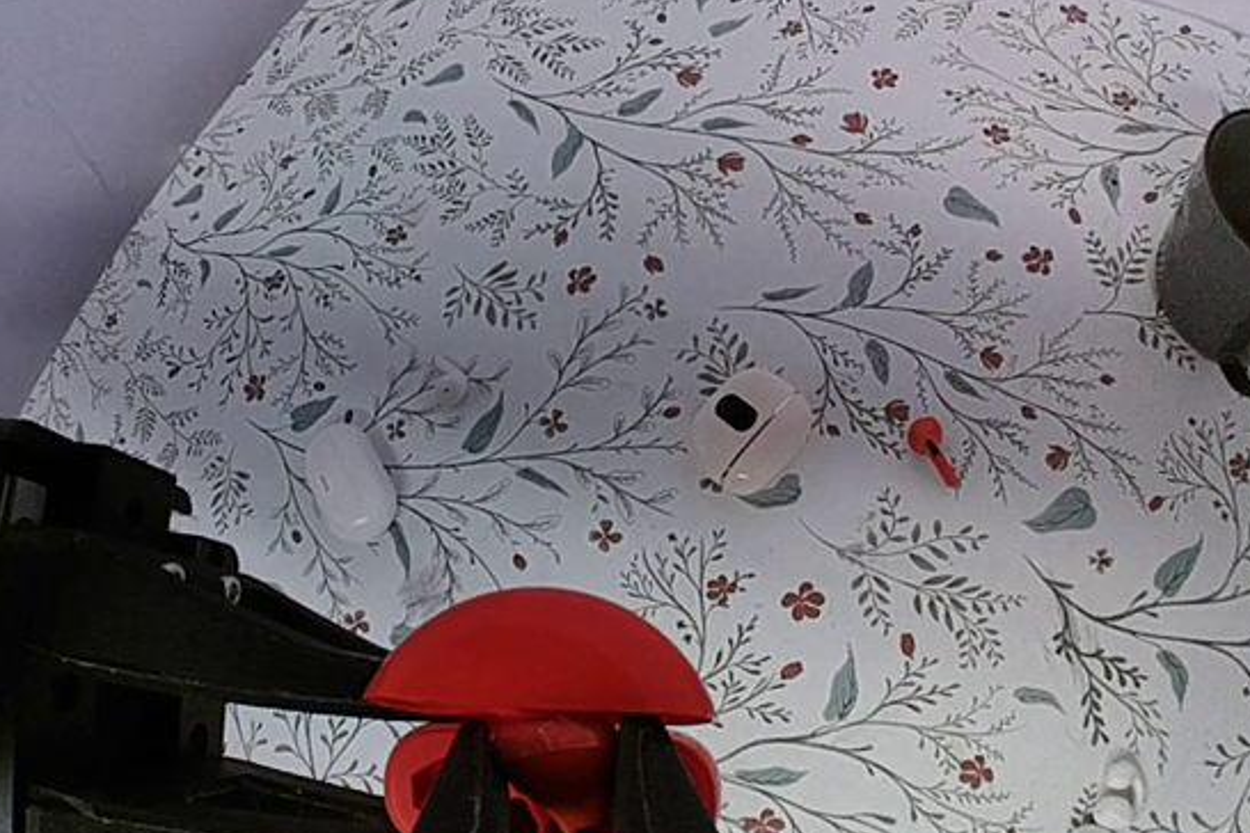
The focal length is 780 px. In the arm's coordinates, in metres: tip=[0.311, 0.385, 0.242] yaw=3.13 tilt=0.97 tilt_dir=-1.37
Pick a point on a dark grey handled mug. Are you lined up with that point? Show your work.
Dark grey handled mug: pixel (1219, 264)
Where the gripper would land if lowered straight down: (737, 732)
Error right in the picture: about 0.231 m
Error up in the picture: about 0.138 m
Picture right, in the arm's axes = (cos(yaw), sin(yaw)) = (cos(3.13), sin(3.13)) = (-1.000, 0.012)
Picture up, in the arm's axes = (-sin(yaw), cos(yaw)) = (-0.012, -1.000)
Move = error right * picture right + error up * picture up = 0.231 * (-1.000, 0.012) + 0.138 * (-0.012, -1.000) = (-0.233, -0.135) m
New position = tip + move = (0.311, 0.385) + (-0.233, -0.135) = (0.078, 0.250) m
Length of the move = sqrt((-0.233)^2 + (-0.135)^2) = 0.269 m
Lined up (within 0.02 m)? 0.269 >= 0.02, so no
